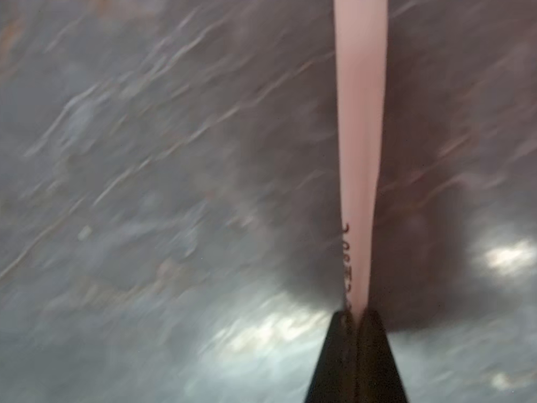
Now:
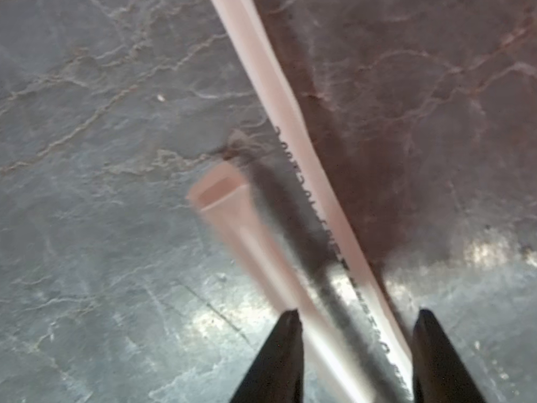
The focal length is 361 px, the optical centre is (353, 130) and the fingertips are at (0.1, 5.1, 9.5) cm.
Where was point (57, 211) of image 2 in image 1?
out of view
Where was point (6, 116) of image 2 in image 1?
out of view
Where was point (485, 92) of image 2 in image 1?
[426, 208]
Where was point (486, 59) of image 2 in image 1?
[424, 172]
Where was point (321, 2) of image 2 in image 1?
[235, 127]
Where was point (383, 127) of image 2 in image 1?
[318, 250]
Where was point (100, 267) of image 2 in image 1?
[47, 402]
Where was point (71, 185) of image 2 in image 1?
[8, 324]
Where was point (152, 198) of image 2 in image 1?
[88, 333]
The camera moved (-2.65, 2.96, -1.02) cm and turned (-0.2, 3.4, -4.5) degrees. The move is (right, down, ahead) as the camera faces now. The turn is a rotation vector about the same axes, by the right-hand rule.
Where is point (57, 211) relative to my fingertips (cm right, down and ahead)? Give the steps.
Same point in image 1: out of view, so can't triangulate
Depth by eye ~ 11.5 cm
Right of the camera ~ -9.5 cm
Down from the camera ~ 2.4 cm
From the fingertips = (right, down, depth) - fingertips = (-9.5, 2.4, 11.5) - (0.1, 5.1, 9.5) = (-9.6, -2.7, 2.0) cm
If I closed now, would that point be between the fingertips? no
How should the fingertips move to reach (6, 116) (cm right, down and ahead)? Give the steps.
Same point in image 1: out of view, so can't triangulate
Depth by eye ~ 11.0 cm
Right of the camera = (x - centre x) * depth / focal length = (6 - 353) * 11.0 / 361 = -10.6 cm
Down from the camera = (y - centre y) * depth / focal length = (116 - 130) * 11.0 / 361 = -0.4 cm
From the fingertips = (right, down, depth) - fingertips = (-10.6, -0.4, 11.0) - (0.1, 5.1, 9.5) = (-10.7, -5.5, 1.5) cm
If I closed now, would that point be between the fingertips? no
